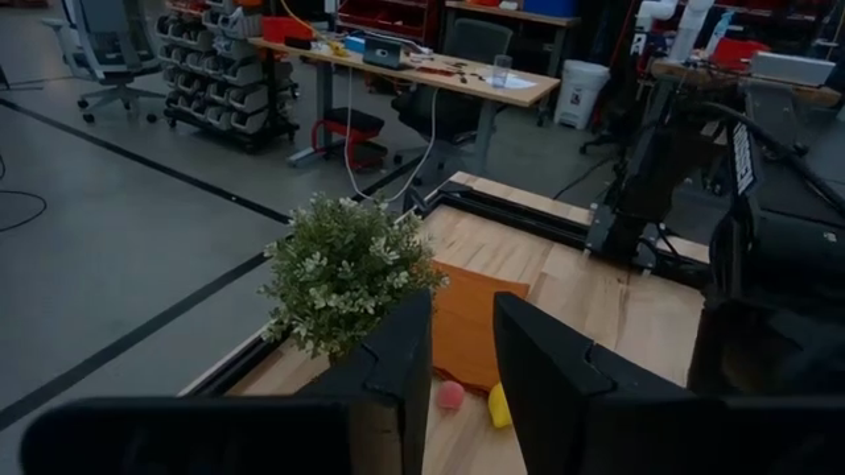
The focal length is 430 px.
**Work out how far left or right the bushy green plant at (346, 269) is from the claw.**
Left 85 mm.

**Are my fingertips within 1000 mm of the peach-pink ball at (450, 395)?**
Yes.

**What forward distance along the tool axis separates the fingertips from the bushy green plant at (346, 269)?**
273 mm.

